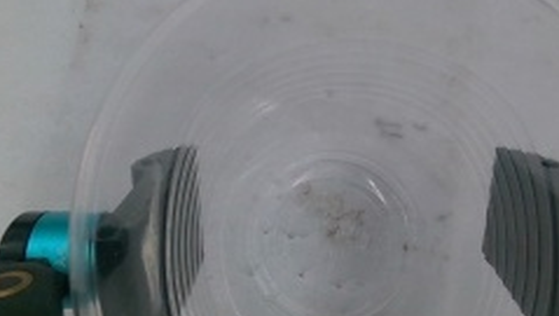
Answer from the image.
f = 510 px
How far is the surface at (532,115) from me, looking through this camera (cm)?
Somewhere near 14.7 centimeters.
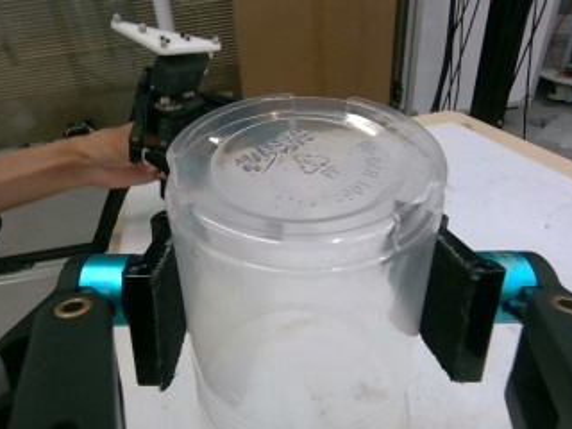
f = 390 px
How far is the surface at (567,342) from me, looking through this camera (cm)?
Somewhere near 6.1 centimeters.
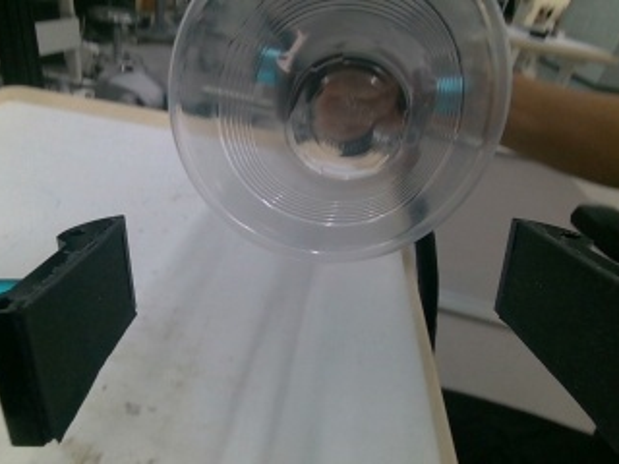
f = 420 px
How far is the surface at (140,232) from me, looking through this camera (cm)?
Somewhere near 34.5 centimeters.
